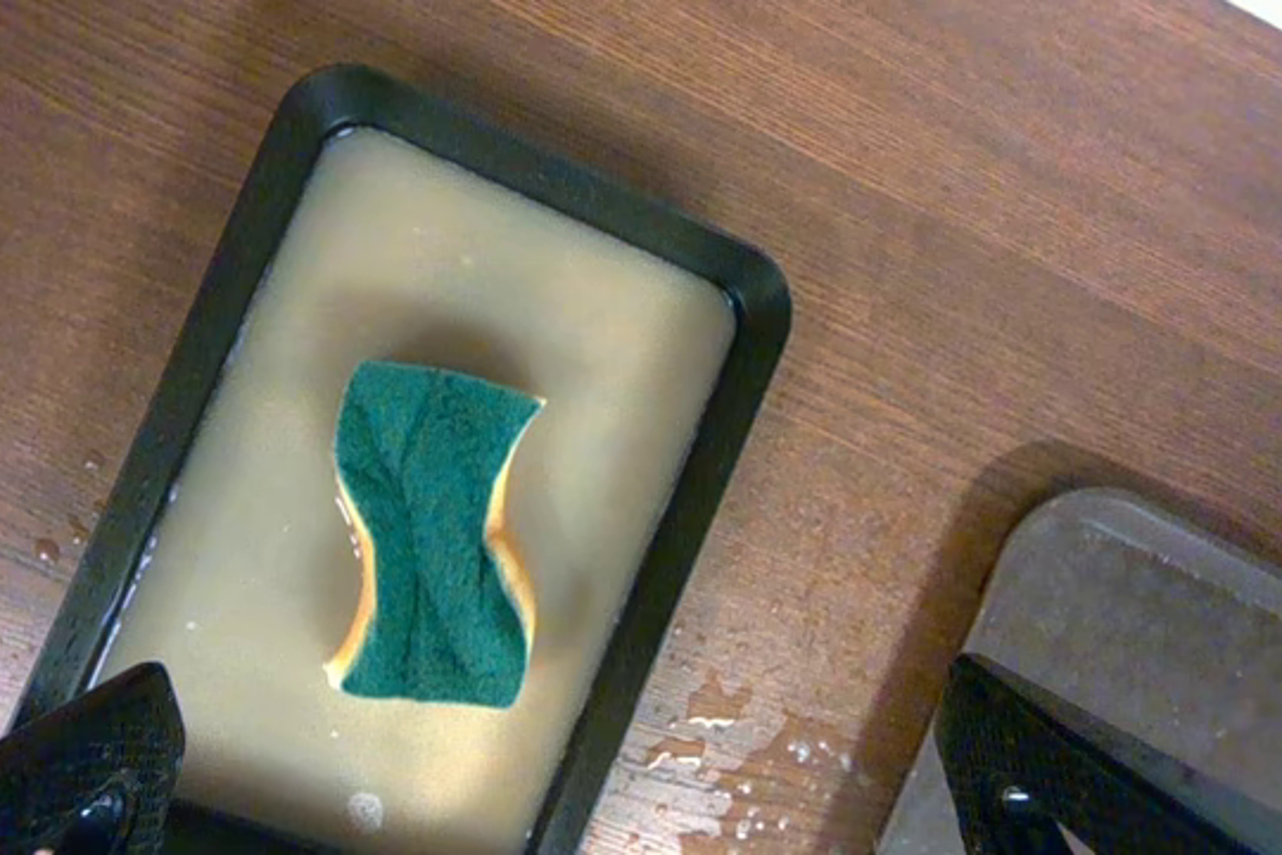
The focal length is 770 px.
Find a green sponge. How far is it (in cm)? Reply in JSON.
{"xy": [433, 535], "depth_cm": 26.7}
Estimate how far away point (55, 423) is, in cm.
28.1
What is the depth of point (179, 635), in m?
0.282
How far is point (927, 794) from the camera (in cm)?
32.6
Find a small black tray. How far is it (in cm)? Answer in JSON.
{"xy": [753, 312], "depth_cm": 29.4}
